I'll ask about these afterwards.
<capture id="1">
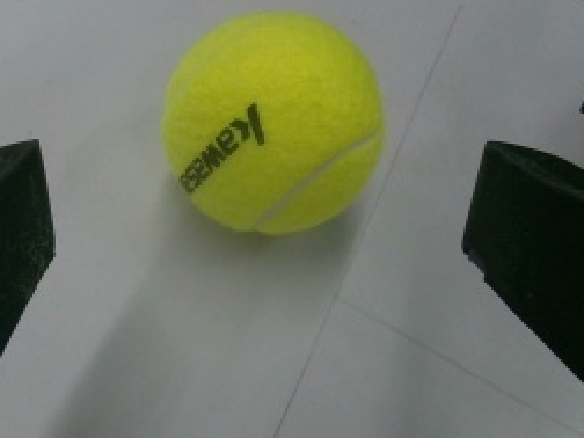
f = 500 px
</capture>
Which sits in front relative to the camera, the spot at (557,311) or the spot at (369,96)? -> the spot at (557,311)
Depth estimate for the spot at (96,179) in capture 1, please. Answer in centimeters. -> 16.6 cm
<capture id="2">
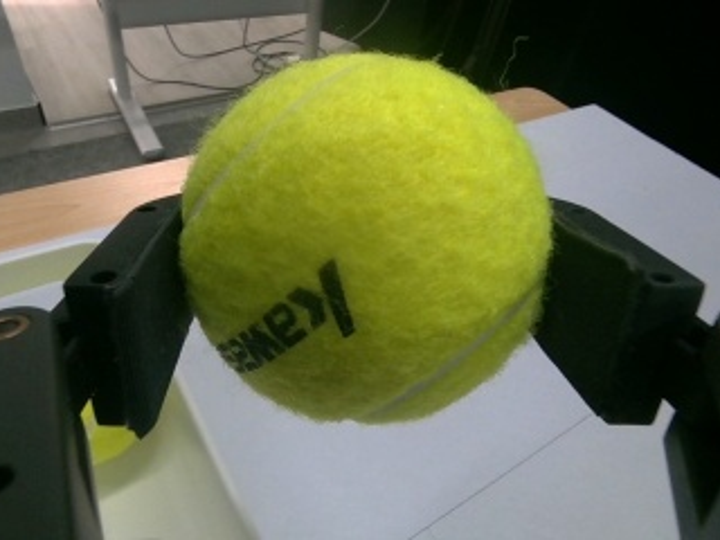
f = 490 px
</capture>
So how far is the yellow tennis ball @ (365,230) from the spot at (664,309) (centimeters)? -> 4.8 cm
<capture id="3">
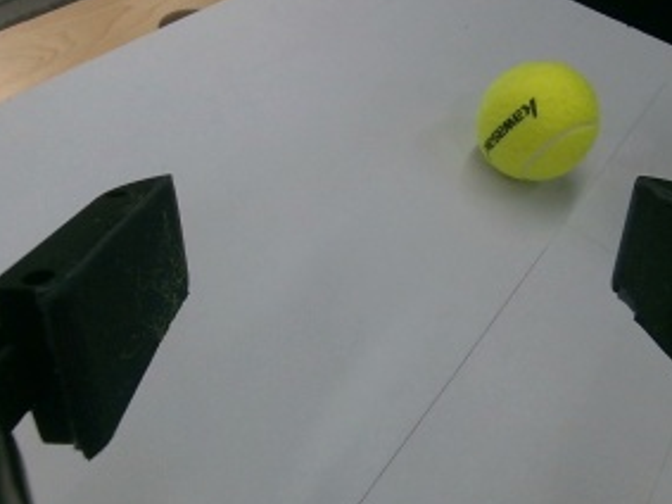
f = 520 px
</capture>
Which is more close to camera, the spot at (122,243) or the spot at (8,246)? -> the spot at (122,243)
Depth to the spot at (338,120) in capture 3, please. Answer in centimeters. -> 32.4 cm
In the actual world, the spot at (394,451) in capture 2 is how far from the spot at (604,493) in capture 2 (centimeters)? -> 12.6 cm
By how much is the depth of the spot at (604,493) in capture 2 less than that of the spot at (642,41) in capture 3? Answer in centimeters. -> 11.5 cm
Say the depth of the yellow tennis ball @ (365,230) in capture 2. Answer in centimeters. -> 7.5 cm
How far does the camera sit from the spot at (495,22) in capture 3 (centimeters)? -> 40.9 cm
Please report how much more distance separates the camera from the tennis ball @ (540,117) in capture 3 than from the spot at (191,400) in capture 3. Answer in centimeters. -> 4.2 cm
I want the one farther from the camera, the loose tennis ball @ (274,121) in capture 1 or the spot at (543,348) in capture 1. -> the spot at (543,348) in capture 1
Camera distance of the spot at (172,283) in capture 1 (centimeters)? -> 15.6 cm
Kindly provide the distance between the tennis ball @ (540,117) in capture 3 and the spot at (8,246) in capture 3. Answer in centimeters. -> 26.8 cm
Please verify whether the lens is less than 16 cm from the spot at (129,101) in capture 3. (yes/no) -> no
